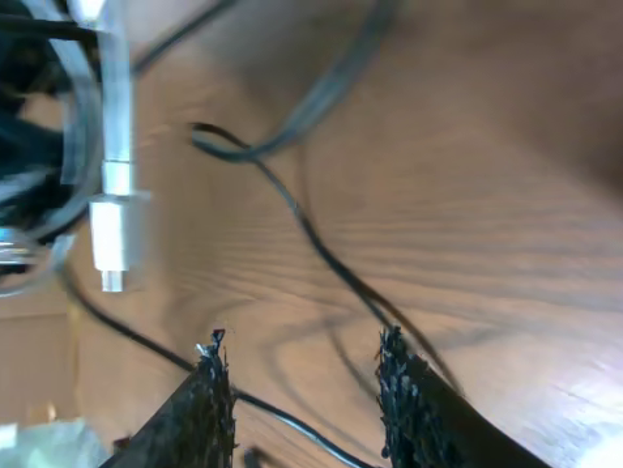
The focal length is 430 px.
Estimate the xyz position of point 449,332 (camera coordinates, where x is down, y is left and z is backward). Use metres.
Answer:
(0.045, -0.062, -0.195)

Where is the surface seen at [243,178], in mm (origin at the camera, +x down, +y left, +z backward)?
(-45, 55, -342)

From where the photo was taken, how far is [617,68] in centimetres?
14.8

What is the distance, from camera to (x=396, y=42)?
22.2cm

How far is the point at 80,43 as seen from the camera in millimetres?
135

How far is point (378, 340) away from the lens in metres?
0.228

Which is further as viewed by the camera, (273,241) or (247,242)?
(247,242)

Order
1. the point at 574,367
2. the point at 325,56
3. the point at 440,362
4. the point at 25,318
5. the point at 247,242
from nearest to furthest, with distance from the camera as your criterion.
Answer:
the point at 574,367, the point at 440,362, the point at 325,56, the point at 247,242, the point at 25,318

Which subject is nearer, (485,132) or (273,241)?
(485,132)

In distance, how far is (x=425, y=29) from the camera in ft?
0.684

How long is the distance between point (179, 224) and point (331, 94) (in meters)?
0.250

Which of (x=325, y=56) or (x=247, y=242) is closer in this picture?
(x=325, y=56)

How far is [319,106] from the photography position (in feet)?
0.884

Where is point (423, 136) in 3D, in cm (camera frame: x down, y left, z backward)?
(-4.7, -5.4, -20.8)

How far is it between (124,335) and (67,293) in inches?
13.52

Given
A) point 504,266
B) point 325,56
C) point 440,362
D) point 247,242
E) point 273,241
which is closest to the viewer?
point 504,266

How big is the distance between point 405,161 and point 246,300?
7.03 inches

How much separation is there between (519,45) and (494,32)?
0.045ft

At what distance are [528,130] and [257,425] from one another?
268 mm

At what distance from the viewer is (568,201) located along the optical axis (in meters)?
0.159

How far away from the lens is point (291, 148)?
291mm

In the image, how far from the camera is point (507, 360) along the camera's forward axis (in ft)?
0.573

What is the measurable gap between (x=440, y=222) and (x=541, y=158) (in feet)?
0.165
